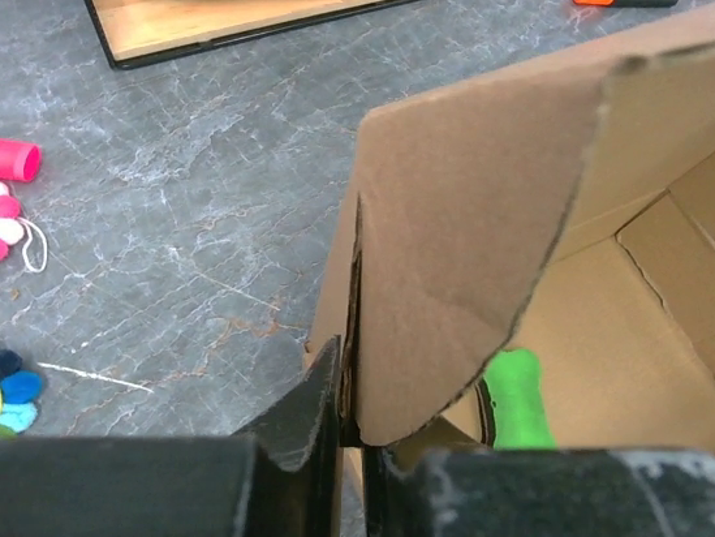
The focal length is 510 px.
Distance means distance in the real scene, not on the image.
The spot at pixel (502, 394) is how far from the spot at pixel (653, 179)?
Approximately 14.7cm
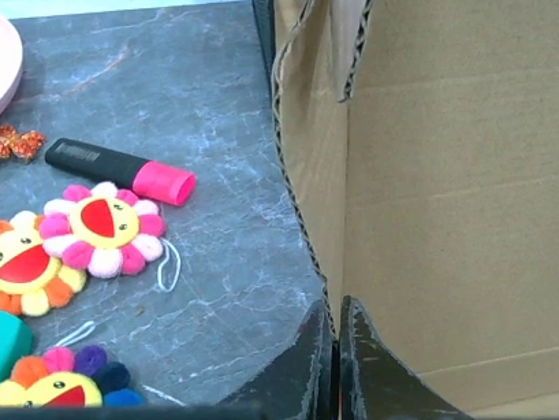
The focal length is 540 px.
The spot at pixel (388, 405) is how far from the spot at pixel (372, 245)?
Approximately 10.8cm
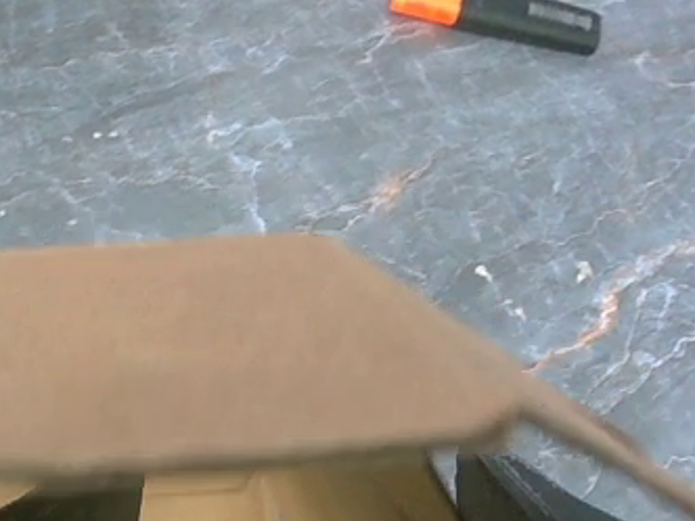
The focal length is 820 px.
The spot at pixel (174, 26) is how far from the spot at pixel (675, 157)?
Approximately 25.2cm
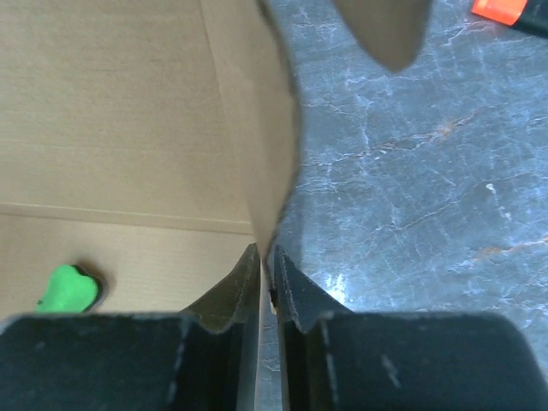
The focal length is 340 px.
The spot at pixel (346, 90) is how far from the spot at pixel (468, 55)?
Approximately 10.2cm
